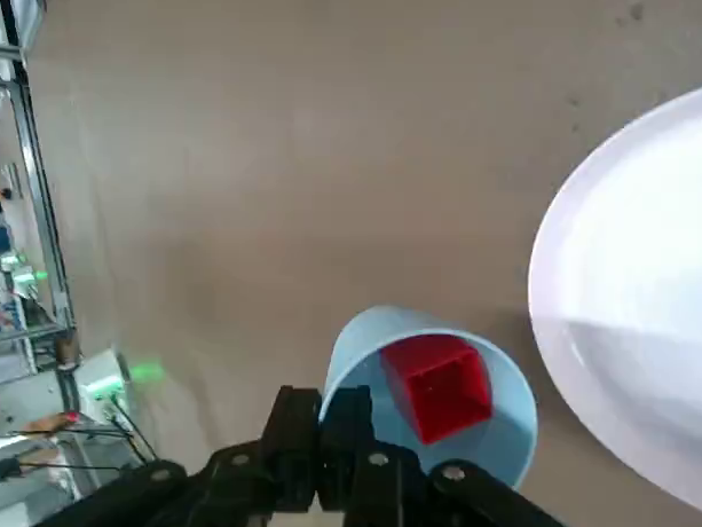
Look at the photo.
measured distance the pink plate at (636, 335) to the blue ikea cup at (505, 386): 0.104 m
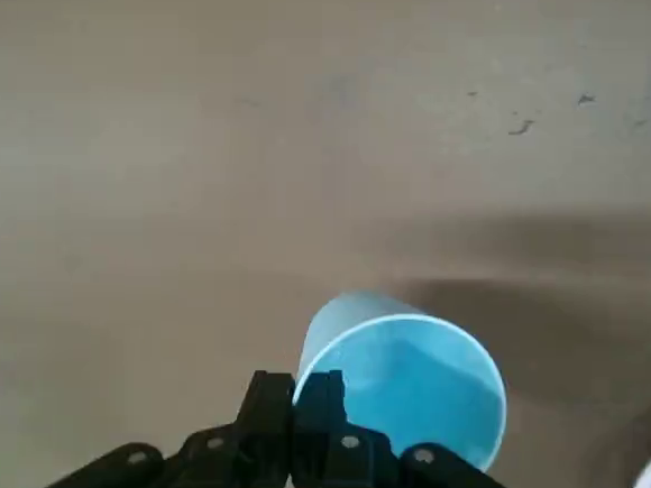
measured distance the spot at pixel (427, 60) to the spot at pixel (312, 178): 0.109 m
